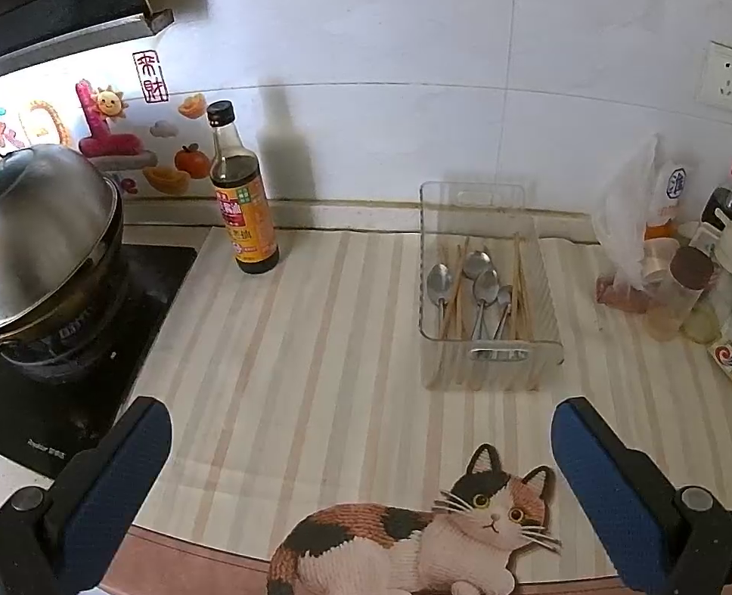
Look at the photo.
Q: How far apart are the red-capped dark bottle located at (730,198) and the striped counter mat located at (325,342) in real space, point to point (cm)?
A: ~53.9 centimetres.
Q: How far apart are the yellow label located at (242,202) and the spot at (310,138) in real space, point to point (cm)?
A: ~12.9 centimetres.
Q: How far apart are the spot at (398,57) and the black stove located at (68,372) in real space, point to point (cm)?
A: ~56.7 centimetres.
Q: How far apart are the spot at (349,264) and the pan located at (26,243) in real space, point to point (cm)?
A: ~41.2 centimetres.
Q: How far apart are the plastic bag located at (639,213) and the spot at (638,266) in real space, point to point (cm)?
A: ~6.5 centimetres.
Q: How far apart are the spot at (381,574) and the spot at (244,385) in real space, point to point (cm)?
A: ~25.7 centimetres.
